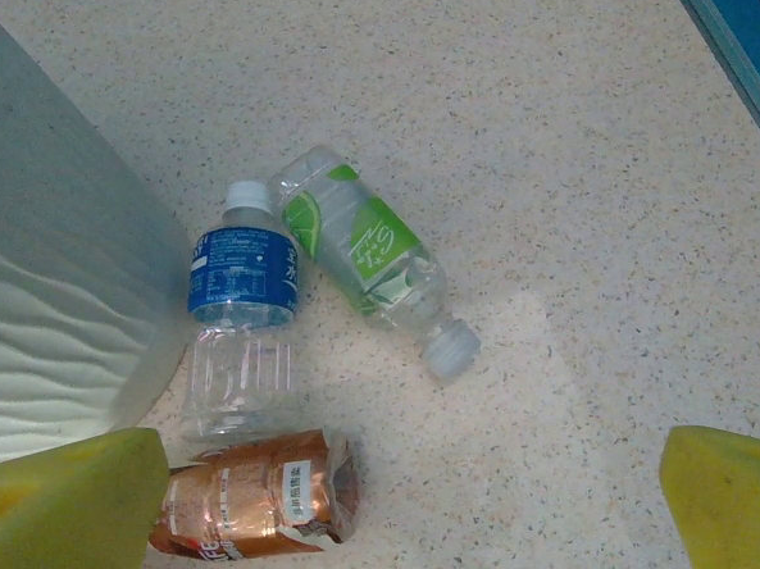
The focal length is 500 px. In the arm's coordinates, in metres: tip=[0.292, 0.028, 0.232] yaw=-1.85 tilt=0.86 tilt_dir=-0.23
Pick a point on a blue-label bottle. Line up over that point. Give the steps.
Blue-label bottle: pixel (242, 276)
Going straight down, the gripper lands at: (435, 469)
Offset right in the image ~ -0.105 m
Offset up in the image ~ 0.102 m
Image right, in the arm's axes = (cos(yaw), sin(yaw)) = (cos(-1.85), sin(-1.85)) = (-0.276, -0.961)
Image up, in the arm's axes = (-sin(yaw), cos(yaw)) = (0.961, -0.276)
Move = offset right * image right + offset up * image up = -0.105 * (-0.276, -0.961) + 0.102 * (0.961, -0.276) = (0.127, 0.073) m
Target = tip + move = (0.292, 0.028) + (0.127, 0.073) = (0.419, 0.101) m
Length of the move = sqrt(0.127**2 + 0.073**2) = 0.146 m
Lined up before moving (within 0.02 m)? 0.146 >= 0.02, so no
